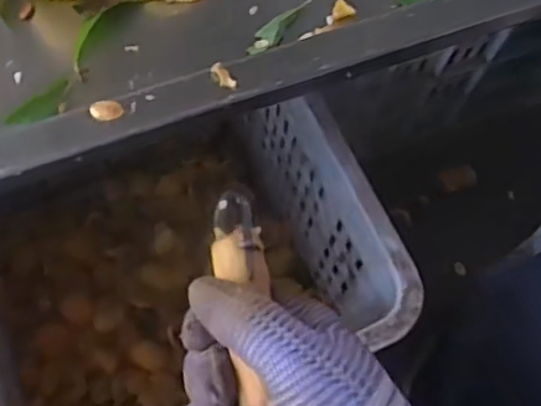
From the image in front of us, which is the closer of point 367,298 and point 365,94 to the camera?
point 367,298

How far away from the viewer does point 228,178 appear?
0.82 metres

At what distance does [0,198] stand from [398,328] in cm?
46.7

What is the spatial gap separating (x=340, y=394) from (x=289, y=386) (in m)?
0.02

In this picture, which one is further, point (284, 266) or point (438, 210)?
point (438, 210)

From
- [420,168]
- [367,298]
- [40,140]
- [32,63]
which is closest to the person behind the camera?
[40,140]

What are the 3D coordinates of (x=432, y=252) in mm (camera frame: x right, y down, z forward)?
(185, 55, 828)

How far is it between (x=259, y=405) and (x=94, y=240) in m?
0.52

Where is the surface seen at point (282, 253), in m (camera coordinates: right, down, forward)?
(0.012, 0.055, 0.784)

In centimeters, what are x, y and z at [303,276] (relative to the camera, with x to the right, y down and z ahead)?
(3.5, 7.8, 77.9)

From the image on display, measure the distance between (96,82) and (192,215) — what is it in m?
0.37

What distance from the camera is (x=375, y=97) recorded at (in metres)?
0.74

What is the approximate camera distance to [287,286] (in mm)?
759

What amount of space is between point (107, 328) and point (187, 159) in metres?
0.21

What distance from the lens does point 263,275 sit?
1.054 feet

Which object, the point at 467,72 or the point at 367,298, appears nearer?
the point at 367,298

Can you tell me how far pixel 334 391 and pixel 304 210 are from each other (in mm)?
420

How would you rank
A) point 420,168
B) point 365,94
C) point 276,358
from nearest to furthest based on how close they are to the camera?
point 276,358, point 365,94, point 420,168

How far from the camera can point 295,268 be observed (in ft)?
2.57

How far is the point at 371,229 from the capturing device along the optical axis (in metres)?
0.55

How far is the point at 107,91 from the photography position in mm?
441

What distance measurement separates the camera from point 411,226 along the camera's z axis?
85.4 cm

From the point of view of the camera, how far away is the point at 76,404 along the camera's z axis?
0.70m
